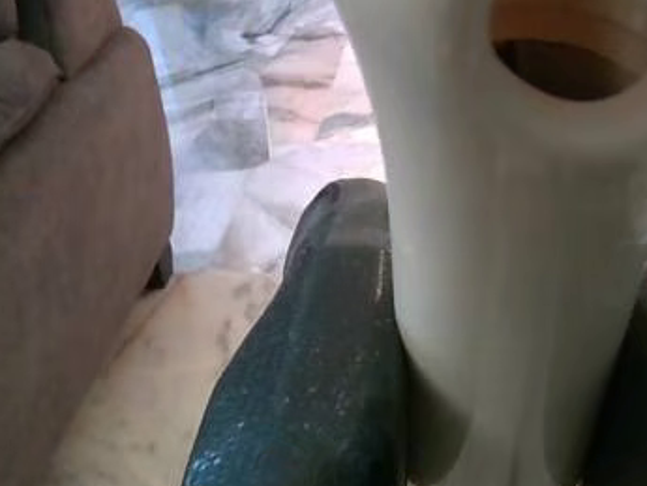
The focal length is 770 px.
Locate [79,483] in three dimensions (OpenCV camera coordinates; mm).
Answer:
(-314, 311, 1094)

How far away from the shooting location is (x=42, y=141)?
94.8 centimetres

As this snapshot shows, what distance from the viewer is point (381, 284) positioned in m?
0.076

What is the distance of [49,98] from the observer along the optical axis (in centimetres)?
98.0

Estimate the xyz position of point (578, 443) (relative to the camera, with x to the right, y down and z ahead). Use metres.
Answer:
(0.024, 0.019, 0.071)

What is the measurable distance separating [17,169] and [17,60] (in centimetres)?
13.5

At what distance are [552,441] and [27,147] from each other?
0.938 metres

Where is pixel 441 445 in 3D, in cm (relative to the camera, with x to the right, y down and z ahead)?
(1.1, 1.9, 7.3)

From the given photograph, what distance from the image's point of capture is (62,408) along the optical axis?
3.349 ft

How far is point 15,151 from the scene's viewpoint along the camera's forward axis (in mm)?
914

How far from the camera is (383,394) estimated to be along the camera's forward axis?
0.065 meters

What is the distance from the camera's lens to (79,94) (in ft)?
3.357

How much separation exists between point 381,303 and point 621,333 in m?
0.022

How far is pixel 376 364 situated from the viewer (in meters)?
0.067

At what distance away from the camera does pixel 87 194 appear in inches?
40.50
